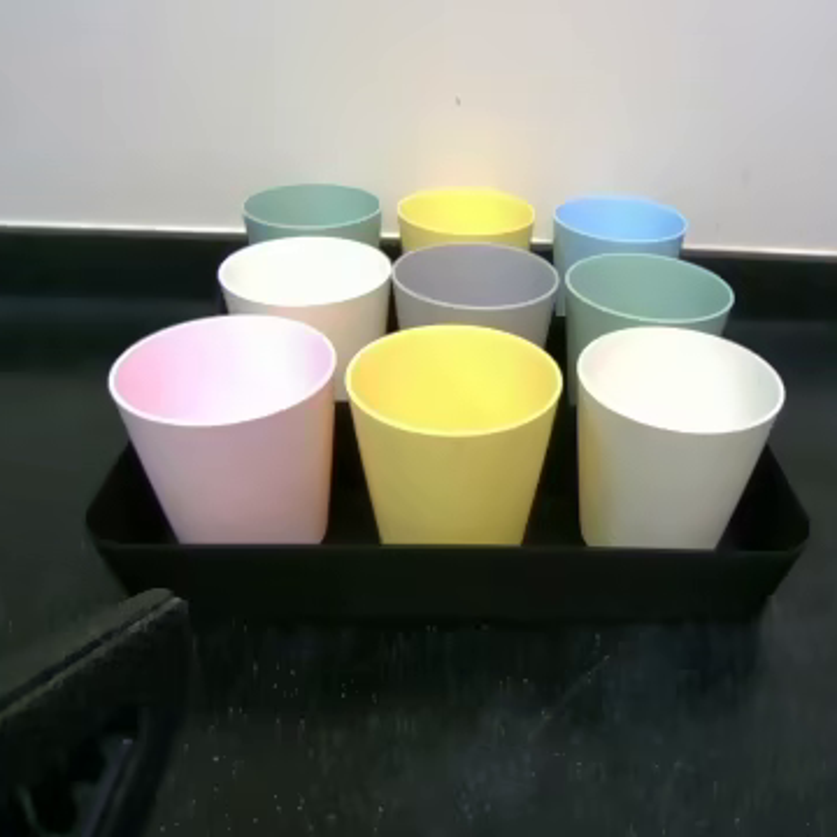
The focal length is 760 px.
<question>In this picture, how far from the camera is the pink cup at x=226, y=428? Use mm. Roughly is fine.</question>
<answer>Roughly 238 mm</answer>
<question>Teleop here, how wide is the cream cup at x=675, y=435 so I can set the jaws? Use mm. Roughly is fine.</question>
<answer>Roughly 66 mm</answer>
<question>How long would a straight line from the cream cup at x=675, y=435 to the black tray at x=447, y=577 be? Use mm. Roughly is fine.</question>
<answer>Roughly 94 mm</answer>
